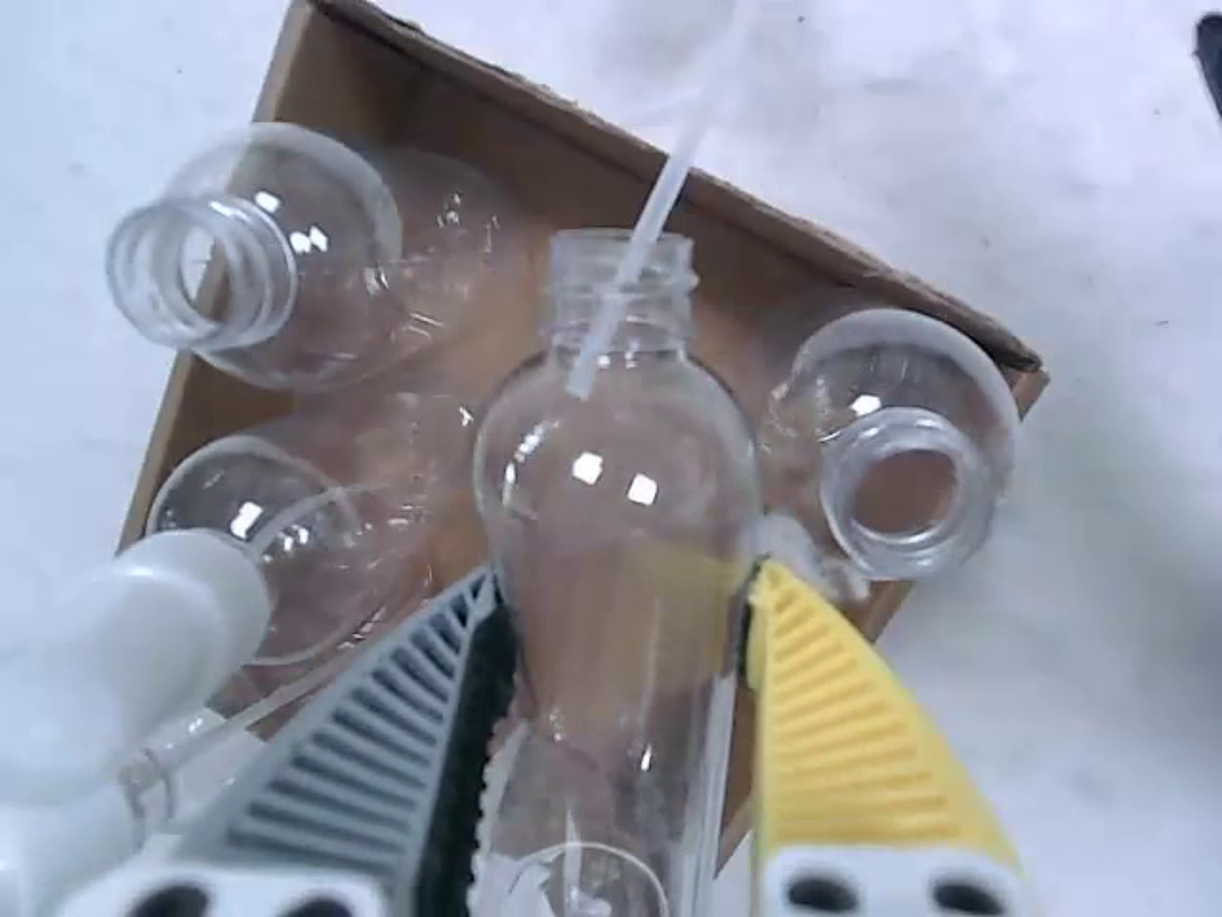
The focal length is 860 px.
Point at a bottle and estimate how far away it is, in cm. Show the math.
Pixel: (617, 497)
Edge pixels: (497, 573), (747, 573)
Apparent size = 747 - 497 = 250 px
Physical size ~ 3.6 cm
Distance from the camera = focal length * physical size / apparent size = 860 * 3.6 / 250 = 12.4 cm
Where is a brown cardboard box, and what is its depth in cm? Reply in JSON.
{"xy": [766, 277], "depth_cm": 20.2}
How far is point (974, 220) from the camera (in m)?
0.20
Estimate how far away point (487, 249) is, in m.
0.21
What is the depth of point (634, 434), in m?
0.12
